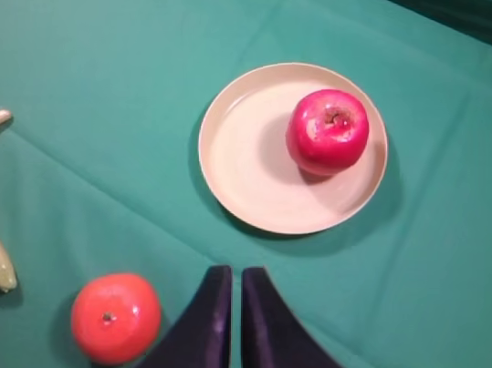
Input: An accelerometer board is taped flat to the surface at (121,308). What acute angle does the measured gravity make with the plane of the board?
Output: 76 deg
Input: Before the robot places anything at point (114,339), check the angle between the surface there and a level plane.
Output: 23 deg
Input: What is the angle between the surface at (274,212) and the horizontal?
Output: 7 deg
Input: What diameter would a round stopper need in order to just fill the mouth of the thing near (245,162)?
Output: 177 mm
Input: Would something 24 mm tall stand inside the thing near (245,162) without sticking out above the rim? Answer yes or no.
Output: no
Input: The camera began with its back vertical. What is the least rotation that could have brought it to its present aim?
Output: 72 deg
